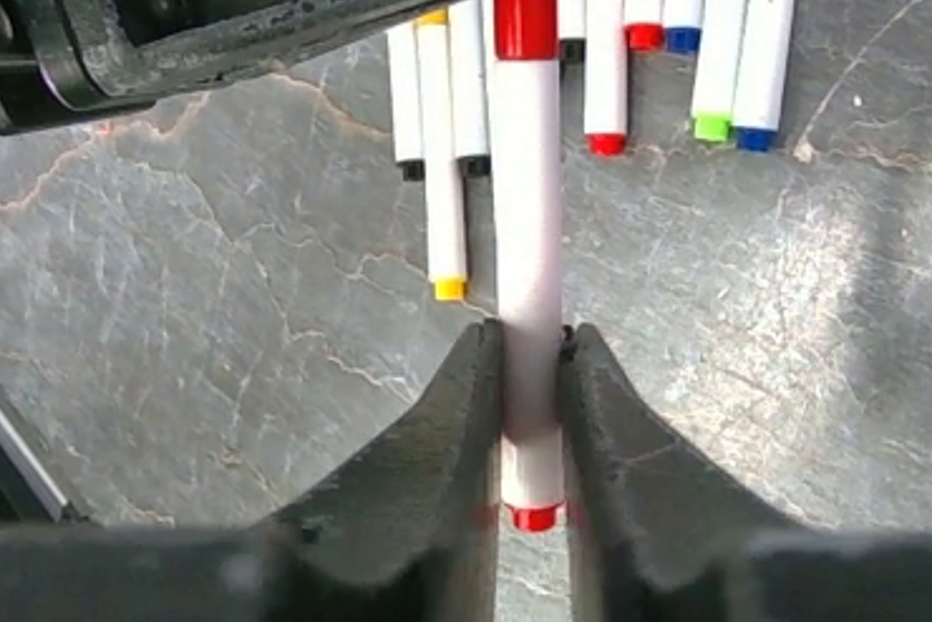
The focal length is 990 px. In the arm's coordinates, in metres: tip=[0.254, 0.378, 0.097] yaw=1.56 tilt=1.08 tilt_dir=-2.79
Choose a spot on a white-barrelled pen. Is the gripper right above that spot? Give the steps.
White-barrelled pen: at (537, 243)
Spot straight below the gripper: (742, 346)
Gap right in the image ≈ 0.008 m (measured in the arm's xy plane; from this camera angle, the point appears left of the landing spot)
Gap up in the image ≈ 0.016 m
Image right, in the arm's axes = (cos(yaw), sin(yaw)) = (cos(1.56), sin(1.56)) = (0.011, 1.000)
Image up, in the arm's axes = (-sin(yaw), cos(yaw)) = (-1.000, 0.011)
Move = gap right × image right + gap up × image up = 0.008 × (0.011, 1.000) + 0.016 × (-1.000, 0.011) = (-0.016, 0.008) m
Goal = tip + move = (0.254, 0.378) + (-0.016, 0.008) = (0.238, 0.386) m
Length of the move = √((-0.016)² + 0.008²) = 0.018 m
Lined up (within 0.02 m)? 0.018 < 0.02, so yes
